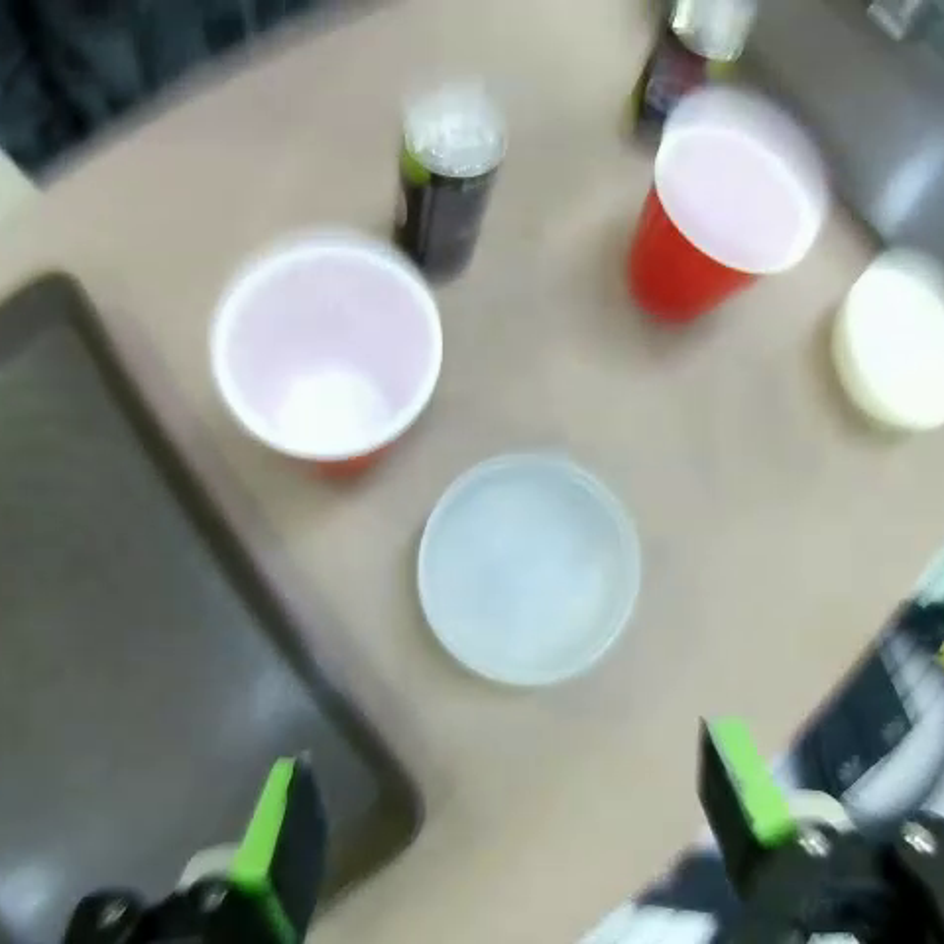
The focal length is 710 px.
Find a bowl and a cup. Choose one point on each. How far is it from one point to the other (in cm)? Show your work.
Bowl: at (531, 567), depth ~ 39.4 cm
Cup: at (327, 353), depth ~ 38.4 cm
Difference in the image plane ~ 16.4 cm
Depth difference = 39.4 - 38.4 = 1.0 cm
Straight-line distance = sqrt(difference in the image plane**2 + depth difference**2) = sqrt(16.4**2 + 1.0**2) = 16.4 cm
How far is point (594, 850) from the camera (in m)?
0.368
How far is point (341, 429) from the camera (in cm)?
39.4
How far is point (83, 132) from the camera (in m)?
0.446
